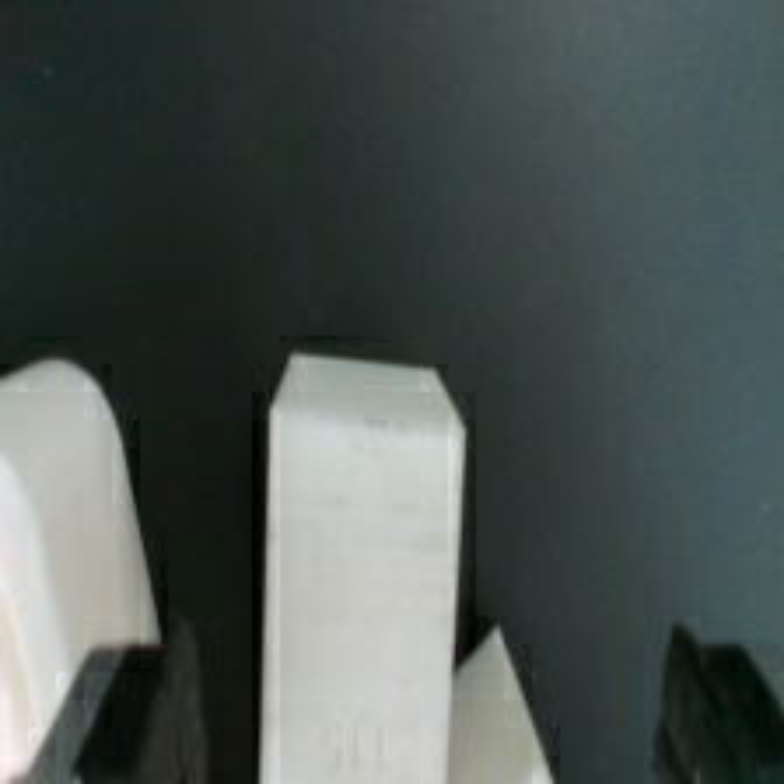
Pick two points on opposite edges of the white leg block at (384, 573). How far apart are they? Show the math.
Actual size: about 3.0 cm
Edges: (269, 569), (454, 576)
Apparent size = sqrt((454 - 269)^2 + (576 - 569)^2) = 185 px
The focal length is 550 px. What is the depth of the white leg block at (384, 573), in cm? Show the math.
Distance from the camera = focal length * actual size / apparent size = 550 * 3.0 / 185 = 8.9 cm
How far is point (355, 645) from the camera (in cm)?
9.1
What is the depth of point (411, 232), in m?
0.115
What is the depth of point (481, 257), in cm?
11.7
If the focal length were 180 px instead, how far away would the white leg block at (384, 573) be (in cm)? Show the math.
Distance from the camera = focal length * actual size / apparent size = 180 * 3.0 / 185 = 2.9 cm
